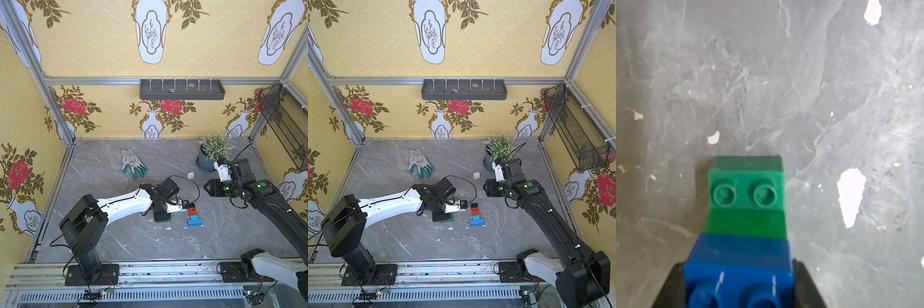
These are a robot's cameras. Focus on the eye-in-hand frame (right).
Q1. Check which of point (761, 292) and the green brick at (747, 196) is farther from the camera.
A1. the green brick at (747, 196)

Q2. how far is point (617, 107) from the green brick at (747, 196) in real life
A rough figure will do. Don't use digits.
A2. three inches

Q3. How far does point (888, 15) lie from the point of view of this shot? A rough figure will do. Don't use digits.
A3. five inches

